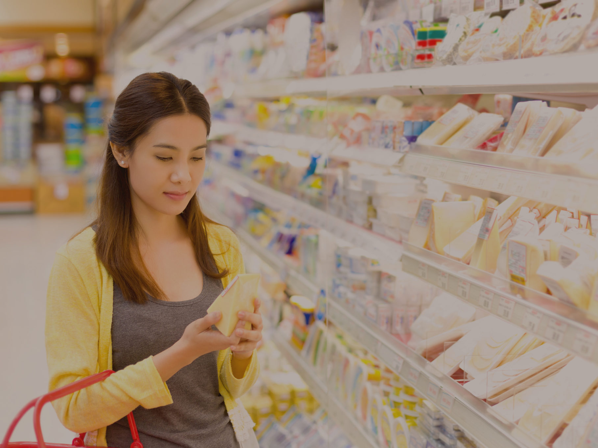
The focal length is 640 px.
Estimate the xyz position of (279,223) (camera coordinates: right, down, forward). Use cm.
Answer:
(-12, 0, 392)

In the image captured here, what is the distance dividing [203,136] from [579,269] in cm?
86

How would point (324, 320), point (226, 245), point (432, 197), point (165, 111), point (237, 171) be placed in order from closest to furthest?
point (165, 111) < point (226, 245) < point (432, 197) < point (324, 320) < point (237, 171)

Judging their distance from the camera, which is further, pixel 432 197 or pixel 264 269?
pixel 264 269

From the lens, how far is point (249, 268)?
4392 mm

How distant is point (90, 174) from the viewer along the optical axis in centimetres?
1058

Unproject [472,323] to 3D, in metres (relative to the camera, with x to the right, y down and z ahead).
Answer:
(0.50, 0.29, 1.84)

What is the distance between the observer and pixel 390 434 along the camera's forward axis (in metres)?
2.06

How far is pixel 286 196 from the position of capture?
3.26 m

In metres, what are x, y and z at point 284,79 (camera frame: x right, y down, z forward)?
(-0.08, -0.76, 3.32)

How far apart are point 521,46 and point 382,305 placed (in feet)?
3.28

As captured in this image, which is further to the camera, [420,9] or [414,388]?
[420,9]

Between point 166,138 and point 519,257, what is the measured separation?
82 centimetres

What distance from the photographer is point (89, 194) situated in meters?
10.5

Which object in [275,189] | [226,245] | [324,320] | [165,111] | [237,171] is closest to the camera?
[165,111]

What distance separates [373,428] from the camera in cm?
220

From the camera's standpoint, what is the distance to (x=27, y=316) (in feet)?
17.3

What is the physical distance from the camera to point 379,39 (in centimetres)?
214

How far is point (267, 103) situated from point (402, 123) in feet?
7.17

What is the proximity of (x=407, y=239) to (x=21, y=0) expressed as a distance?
10.6 m

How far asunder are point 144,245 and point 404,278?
97 cm

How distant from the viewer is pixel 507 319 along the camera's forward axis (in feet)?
4.35

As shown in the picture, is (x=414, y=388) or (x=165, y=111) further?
(x=414, y=388)
